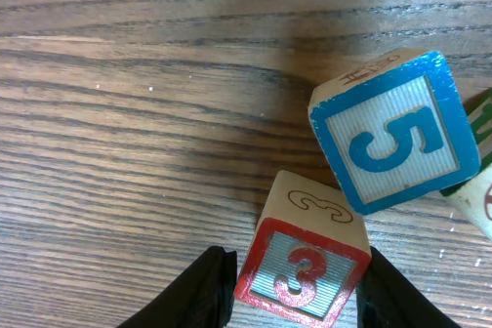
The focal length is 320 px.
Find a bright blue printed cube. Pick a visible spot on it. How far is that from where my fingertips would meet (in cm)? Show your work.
Where the fingertips would meet: pixel (281, 265), depth ~ 9.5 cm
Bright blue printed cube: pixel (390, 124), depth ~ 6.8 cm
Ahead = object depth - fingertip depth = 6.8 - 9.5 = -2.7 cm
Right of the fingertips ~ 2.4 cm
Down from the fingertips ~ -4.0 cm
Distance = sqrt(ahead**2 + right**2 + down**2) = sqrt((-2.7)**2 + 2.4**2 + (-4.0)**2) = 5.4 cm
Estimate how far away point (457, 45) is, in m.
0.088
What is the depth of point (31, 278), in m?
0.140
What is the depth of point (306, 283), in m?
0.084
